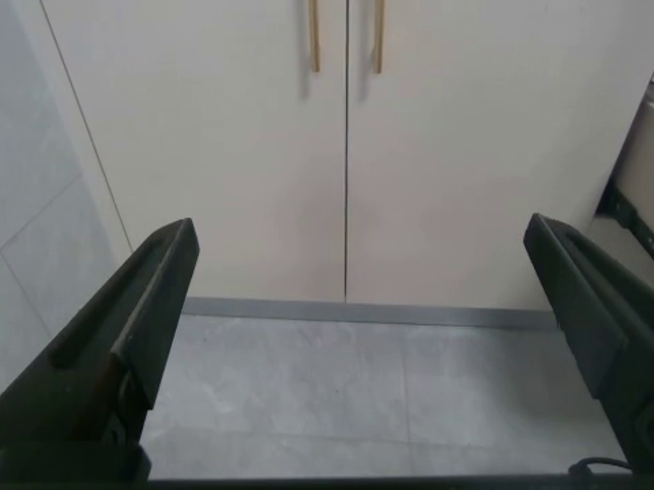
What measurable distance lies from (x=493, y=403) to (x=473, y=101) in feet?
1.871

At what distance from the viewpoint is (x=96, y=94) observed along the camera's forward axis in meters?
0.664

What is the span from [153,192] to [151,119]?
0.136 meters

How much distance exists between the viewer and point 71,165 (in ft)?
2.368

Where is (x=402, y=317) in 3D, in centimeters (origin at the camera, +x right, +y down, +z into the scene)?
(16.9, 16.4, 99.2)

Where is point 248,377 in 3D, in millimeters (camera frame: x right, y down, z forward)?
(-160, 272, 905)

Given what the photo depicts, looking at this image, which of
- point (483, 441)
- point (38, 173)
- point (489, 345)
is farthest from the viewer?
point (489, 345)

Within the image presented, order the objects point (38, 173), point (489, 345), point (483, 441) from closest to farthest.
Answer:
point (38, 173)
point (483, 441)
point (489, 345)

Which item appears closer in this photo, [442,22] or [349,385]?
[442,22]

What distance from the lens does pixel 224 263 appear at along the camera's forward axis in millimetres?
863

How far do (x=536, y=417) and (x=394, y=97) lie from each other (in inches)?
25.44

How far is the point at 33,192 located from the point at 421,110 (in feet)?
1.882

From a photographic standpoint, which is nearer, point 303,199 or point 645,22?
point 645,22

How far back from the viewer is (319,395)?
2.859 feet

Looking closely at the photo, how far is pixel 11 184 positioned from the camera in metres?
0.602

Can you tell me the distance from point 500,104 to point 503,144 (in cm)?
6.5

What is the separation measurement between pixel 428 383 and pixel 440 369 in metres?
0.044

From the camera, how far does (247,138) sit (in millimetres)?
692

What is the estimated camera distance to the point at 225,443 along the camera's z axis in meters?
0.800

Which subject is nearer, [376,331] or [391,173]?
[391,173]

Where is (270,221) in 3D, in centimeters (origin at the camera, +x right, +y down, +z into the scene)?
(-10.0, -4.2, 79.1)

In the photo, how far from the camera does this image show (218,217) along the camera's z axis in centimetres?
79.1

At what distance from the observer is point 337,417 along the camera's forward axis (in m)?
0.836
